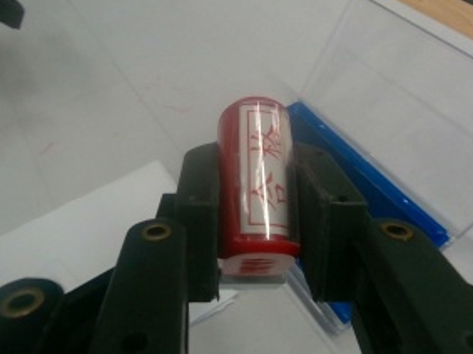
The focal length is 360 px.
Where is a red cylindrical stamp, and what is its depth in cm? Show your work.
Pixel: (258, 191)
Endpoints: (256, 97), (259, 274)
Apparent size = sqrt((259 - 256)^2 + (274 - 97)^2) = 177 px
True size: about 4.7 cm
Depth = focal length * true size / apparent size = 360 * 4.7 / 177 = 9.6 cm
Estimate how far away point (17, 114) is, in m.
0.29
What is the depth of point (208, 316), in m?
0.19
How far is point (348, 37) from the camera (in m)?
0.24
